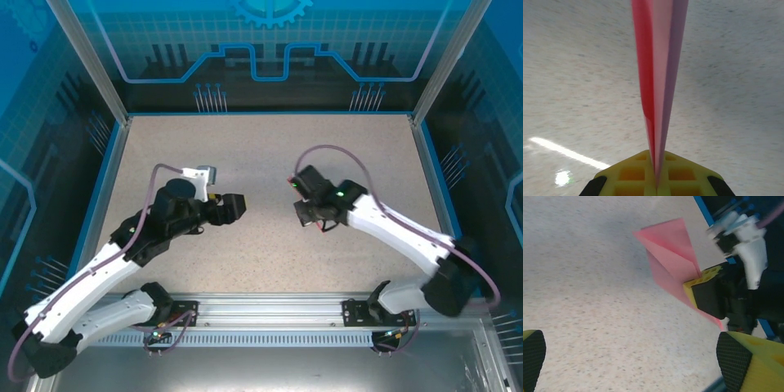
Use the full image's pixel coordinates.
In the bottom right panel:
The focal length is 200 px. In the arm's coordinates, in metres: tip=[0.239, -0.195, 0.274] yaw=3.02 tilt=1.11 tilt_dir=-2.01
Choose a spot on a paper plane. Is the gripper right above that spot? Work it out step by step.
Paper plane: pixel (669, 250)
Spot straight below the gripper: (532, 371)
Error right in the image ≈ 0.119 m
Error up in the image ≈ 0.150 m
Image right, in the arm's axes = (cos(yaw), sin(yaw)) = (cos(3.02), sin(3.02)) = (-0.993, 0.121)
Image up, in the arm's axes = (-sin(yaw), cos(yaw)) = (-0.121, -0.993)
Move = error right × image right + error up × image up = 0.119 × (-0.993, 0.121) + 0.150 × (-0.121, -0.993) = (-0.136, -0.135) m
Goal = tip + move = (0.239, -0.195) + (-0.136, -0.135) = (0.103, -0.330) m
Length of the move = √((-0.136)² + (-0.135)²) = 0.192 m
Lined up (within 0.02 m)? 0.192 ≥ 0.02, so no
